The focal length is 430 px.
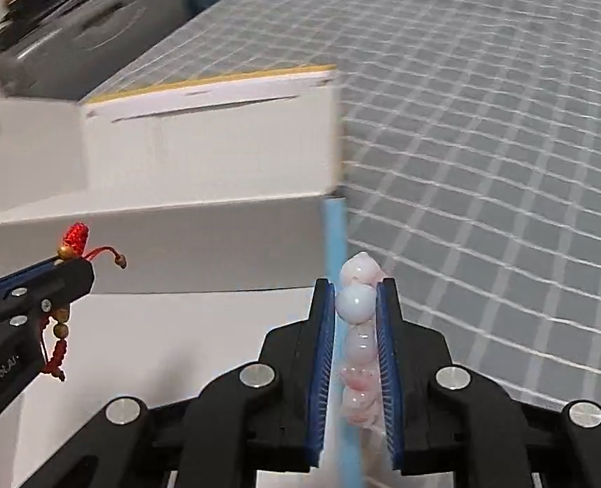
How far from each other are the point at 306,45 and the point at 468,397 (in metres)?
0.731

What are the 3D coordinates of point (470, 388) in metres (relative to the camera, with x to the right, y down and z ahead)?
(0.030, 0.027, 0.071)

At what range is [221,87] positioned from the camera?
480mm

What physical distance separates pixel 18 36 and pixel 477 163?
2.914 feet

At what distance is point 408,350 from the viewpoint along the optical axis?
0.283 feet

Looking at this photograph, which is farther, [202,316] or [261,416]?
[202,316]

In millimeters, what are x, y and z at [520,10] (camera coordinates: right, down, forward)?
(419, -445, 664)

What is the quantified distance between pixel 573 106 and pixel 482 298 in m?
0.359

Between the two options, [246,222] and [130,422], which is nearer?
[130,422]

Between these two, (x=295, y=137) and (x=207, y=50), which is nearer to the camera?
(x=295, y=137)

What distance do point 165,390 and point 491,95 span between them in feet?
1.780

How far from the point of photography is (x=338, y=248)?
0.253 metres

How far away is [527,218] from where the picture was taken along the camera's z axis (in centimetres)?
39.4

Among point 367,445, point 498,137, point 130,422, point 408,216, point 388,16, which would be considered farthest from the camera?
point 388,16

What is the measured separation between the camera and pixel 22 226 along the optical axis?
0.314 meters

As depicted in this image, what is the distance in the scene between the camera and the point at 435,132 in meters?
0.502

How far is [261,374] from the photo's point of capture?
0.081m

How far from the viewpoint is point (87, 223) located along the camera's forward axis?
30.8cm

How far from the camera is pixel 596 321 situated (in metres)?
0.307

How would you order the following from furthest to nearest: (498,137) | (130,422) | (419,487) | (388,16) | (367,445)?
(388,16) > (498,137) > (367,445) > (419,487) > (130,422)

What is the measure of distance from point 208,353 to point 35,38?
2.363 feet

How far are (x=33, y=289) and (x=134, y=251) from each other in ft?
0.587

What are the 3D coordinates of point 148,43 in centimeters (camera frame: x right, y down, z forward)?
(-35.4, -43.2, 84.9)
